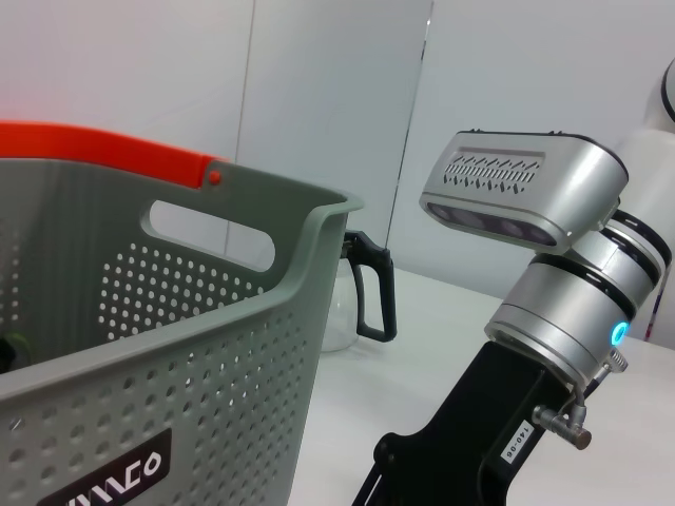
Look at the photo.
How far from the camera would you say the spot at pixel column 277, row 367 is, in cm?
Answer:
30.9 cm
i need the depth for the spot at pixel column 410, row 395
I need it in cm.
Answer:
56.6 cm
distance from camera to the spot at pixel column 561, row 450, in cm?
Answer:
51.8 cm
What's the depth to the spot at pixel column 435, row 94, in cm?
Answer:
94.8 cm
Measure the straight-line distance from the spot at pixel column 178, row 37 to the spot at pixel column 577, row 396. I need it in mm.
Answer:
424 mm
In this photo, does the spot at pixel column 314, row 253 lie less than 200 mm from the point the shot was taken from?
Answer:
no
